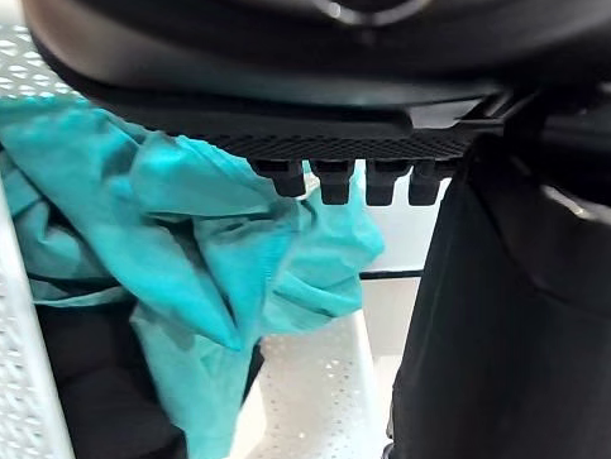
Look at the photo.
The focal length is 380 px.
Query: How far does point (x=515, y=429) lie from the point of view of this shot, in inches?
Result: It's roughly 1.8 in from the lens.
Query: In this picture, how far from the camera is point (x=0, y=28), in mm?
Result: 147 mm.
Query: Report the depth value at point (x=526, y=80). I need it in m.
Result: About 0.044 m.
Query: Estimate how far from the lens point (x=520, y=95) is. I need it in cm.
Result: Depth: 4.8 cm.
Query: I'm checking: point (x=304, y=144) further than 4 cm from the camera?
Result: yes
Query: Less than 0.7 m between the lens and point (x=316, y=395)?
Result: yes
